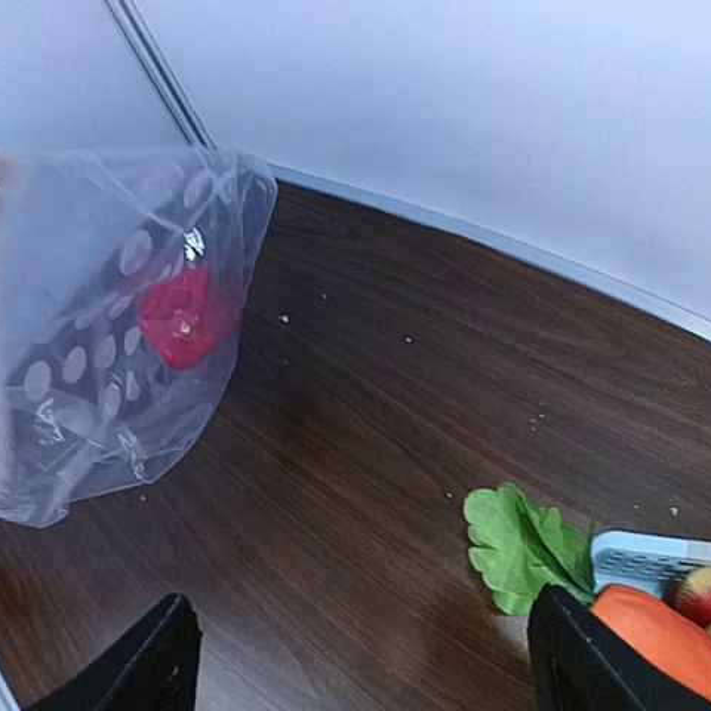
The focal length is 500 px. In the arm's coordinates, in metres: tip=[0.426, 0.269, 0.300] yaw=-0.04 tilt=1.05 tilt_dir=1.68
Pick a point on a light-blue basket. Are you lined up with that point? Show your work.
Light-blue basket: at (640, 562)
Where the gripper would land if lowered vertically: (464, 646)
Gap right in the picture ≈ 0.123 m
Gap up in the picture ≈ 0.036 m
Picture right, in the arm's axes = (cos(yaw), sin(yaw)) = (cos(-0.04), sin(-0.04)) = (0.999, -0.040)
Picture up, in the arm's axes = (-sin(yaw), cos(yaw)) = (0.040, 0.999)
Move = gap right · picture right + gap up · picture up = 0.123 · (0.999, -0.040) + 0.036 · (0.040, 0.999) = (0.124, 0.031) m
Goal = tip + move = (0.426, 0.269) + (0.124, 0.031) = (0.550, 0.300) m
Distance to move = √(0.124² + 0.031²) = 0.128 m
Lined up (within 0.02 m)? 0.128 ≥ 0.02, so no
